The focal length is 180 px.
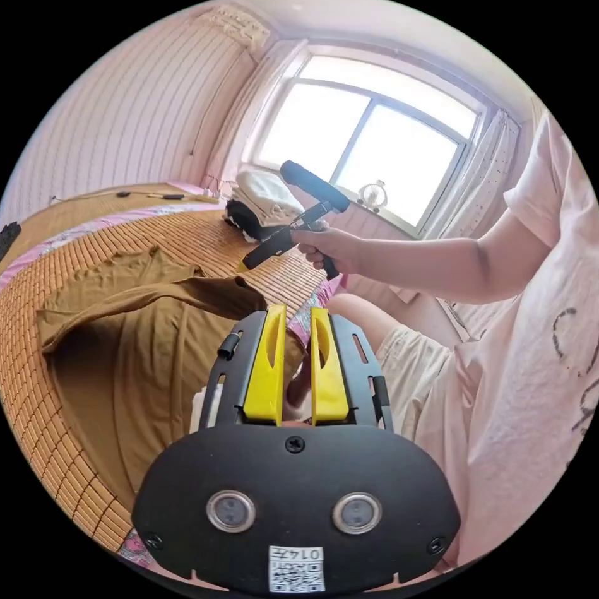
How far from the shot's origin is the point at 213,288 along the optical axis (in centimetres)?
37.8

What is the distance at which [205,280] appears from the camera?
37.6cm

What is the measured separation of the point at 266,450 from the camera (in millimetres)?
41

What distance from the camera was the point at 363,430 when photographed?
46 millimetres

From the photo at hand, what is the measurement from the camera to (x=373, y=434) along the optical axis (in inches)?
1.77

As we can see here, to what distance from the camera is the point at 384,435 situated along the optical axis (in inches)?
1.73

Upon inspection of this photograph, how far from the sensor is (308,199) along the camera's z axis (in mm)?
1466
